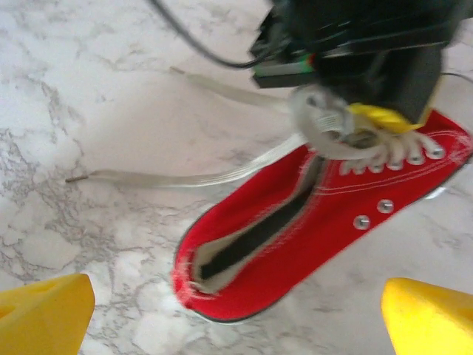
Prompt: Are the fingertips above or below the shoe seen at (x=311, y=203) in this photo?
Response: below

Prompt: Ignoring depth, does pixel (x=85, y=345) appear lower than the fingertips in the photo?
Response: yes

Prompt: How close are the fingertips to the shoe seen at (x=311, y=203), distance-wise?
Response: ~0.074 m

